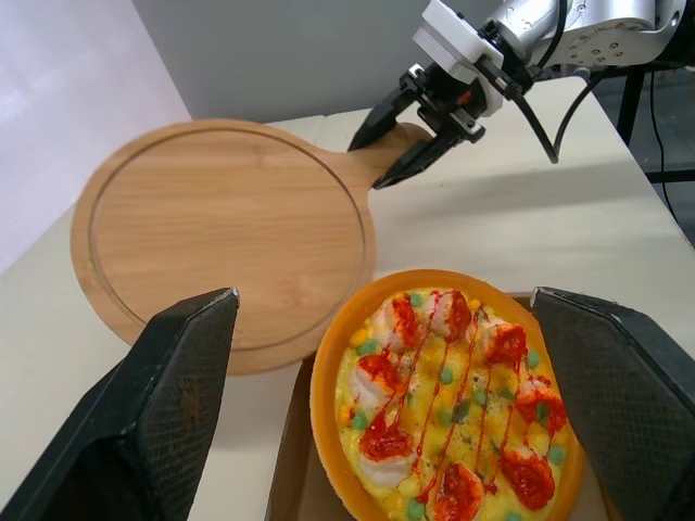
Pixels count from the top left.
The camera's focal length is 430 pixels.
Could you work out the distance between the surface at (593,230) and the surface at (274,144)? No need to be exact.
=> approximately 12 inches
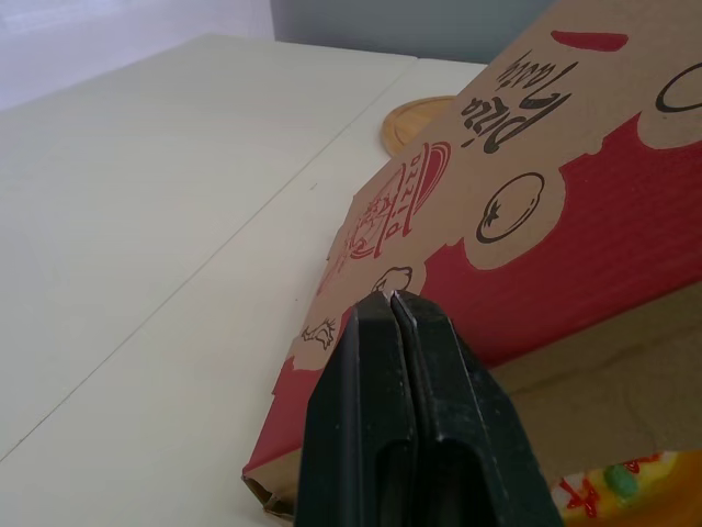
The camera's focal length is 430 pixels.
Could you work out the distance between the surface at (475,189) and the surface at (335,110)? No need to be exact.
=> approximately 15 inches
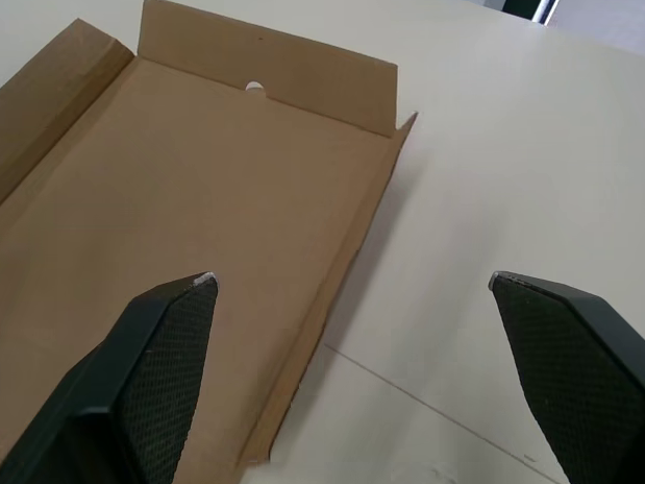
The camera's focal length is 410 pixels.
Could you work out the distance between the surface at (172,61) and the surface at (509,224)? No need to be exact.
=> approximately 10 inches
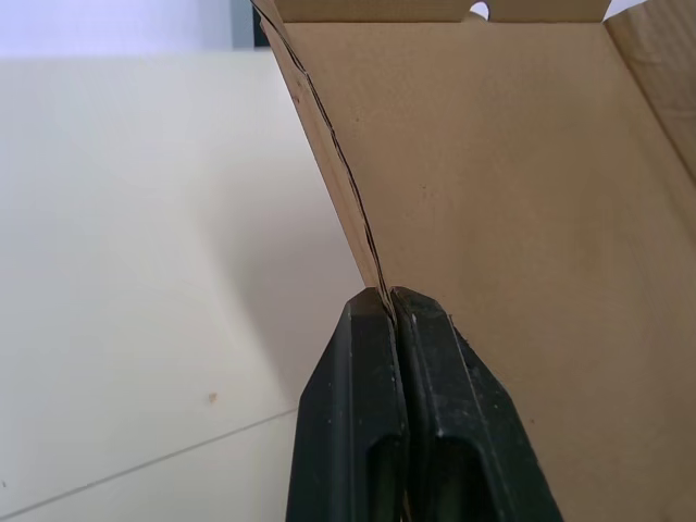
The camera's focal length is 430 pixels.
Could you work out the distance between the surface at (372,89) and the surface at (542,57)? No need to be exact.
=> approximately 4 inches
